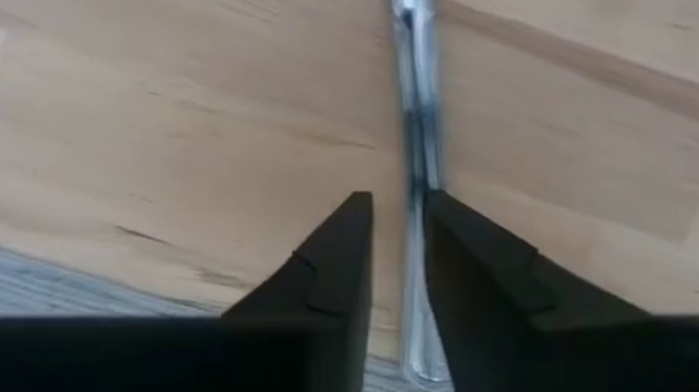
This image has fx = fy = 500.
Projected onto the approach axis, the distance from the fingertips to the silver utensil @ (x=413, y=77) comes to 3.2 cm.
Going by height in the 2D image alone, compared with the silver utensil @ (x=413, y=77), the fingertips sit lower.
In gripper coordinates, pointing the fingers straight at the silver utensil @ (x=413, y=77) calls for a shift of 0.7 cm right and 2.1 cm up.
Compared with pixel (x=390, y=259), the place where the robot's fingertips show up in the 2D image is higher.
